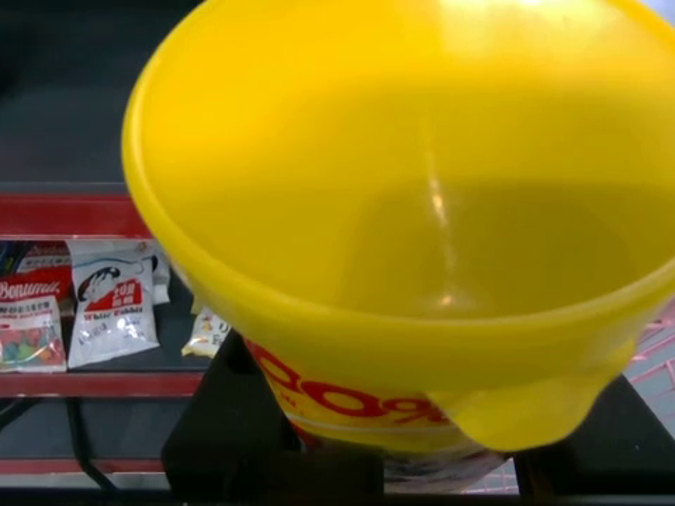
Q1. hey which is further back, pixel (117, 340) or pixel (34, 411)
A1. Pixel (34, 411).

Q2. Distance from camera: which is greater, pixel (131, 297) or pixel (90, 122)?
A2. Pixel (131, 297).

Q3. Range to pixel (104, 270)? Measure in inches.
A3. About 30 inches.

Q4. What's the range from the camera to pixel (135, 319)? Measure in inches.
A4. About 29 inches.

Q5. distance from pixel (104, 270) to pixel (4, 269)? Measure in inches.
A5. About 7 inches.

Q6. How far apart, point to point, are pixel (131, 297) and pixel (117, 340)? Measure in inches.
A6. About 3 inches.

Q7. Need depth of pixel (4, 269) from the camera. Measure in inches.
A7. About 31 inches.

